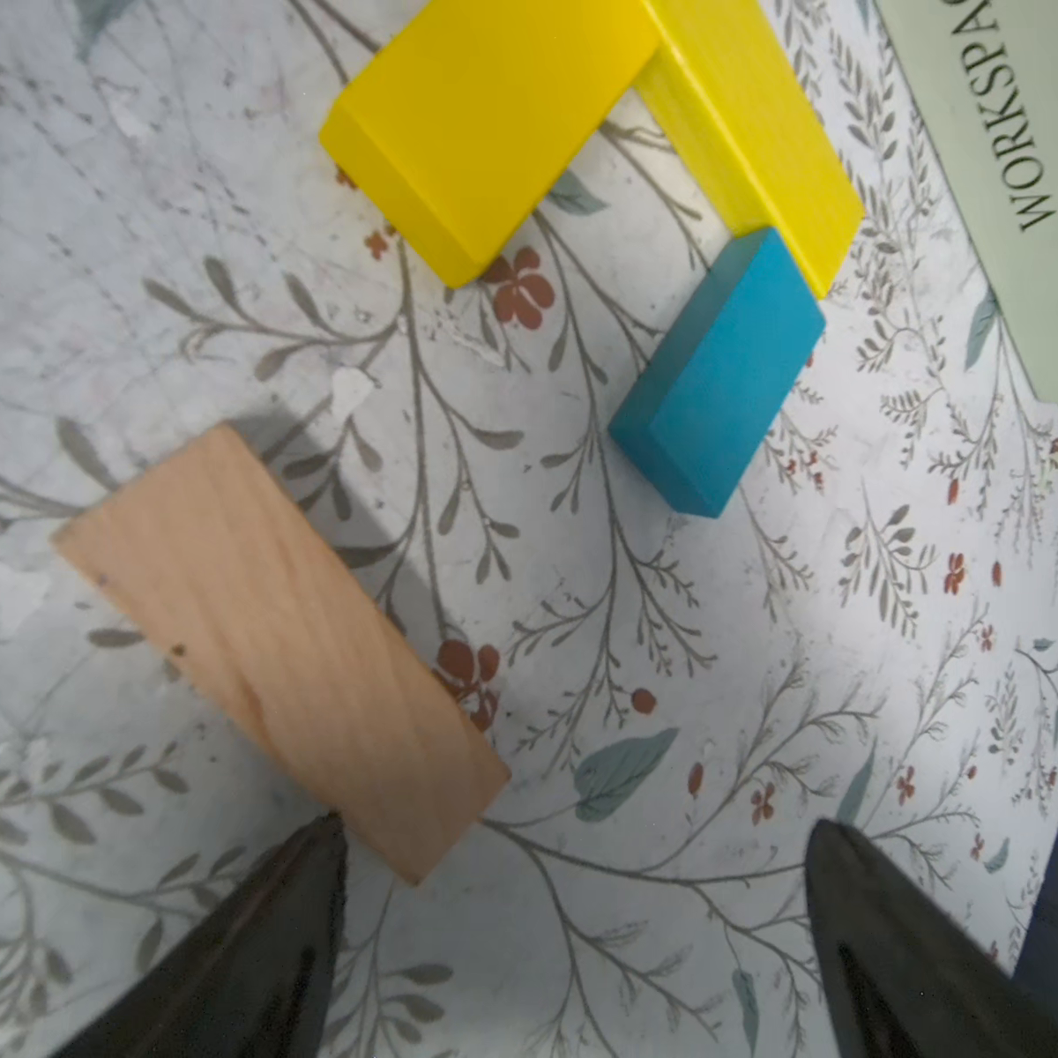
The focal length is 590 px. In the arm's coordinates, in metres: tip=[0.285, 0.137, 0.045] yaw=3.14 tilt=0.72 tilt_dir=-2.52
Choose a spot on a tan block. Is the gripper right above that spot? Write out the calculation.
Tan block: pixel (277, 641)
Going straight down, the gripper lands at: (512, 788)
Gap right in the picture ≈ -0.040 m
Gap up in the picture ≈ 0.032 m
Picture right, in the arm's axes = (cos(yaw), sin(yaw)) = (cos(3.14), sin(3.14)) = (-1.000, 0.002)
Picture up, in the arm's axes = (-sin(yaw), cos(yaw)) = (-0.002, -1.000)
Move = gap right × picture right + gap up × picture up = -0.040 × (-1.000, 0.002) + 0.032 × (-0.002, -1.000) = (0.040, -0.032) m
New position = tip + move = (0.285, 0.137) + (0.040, -0.032) = (0.325, 0.105) m
Distance to move = √(0.040² + (-0.032)²) = 0.051 m
Lined up (within 0.02 m)? 0.051 ≥ 0.02, so no
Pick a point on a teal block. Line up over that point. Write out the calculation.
Teal block: pixel (717, 366)
Going straight down, the gripper lands at: (512, 788)
Gap right in the picture ≈ 0.048 m
Gap up in the picture ≈ 0.080 m
Picture right, in the arm's axes = (cos(yaw), sin(yaw)) = (cos(3.14), sin(3.14)) = (-1.000, 0.002)
Picture up, in the arm's axes = (-sin(yaw), cos(yaw)) = (-0.002, -1.000)
Move = gap right × picture right + gap up × picture up = 0.048 × (-1.000, 0.002) + 0.080 × (-0.002, -1.000) = (-0.048, -0.080) m
New position = tip + move = (0.285, 0.137) + (-0.048, -0.080) = (0.237, 0.057) m
Distance to move = √((-0.048)² + (-0.080)²) = 0.093 m
Lined up to begin with (within 0.02 m)? 0.093 ≥ 0.02, so no
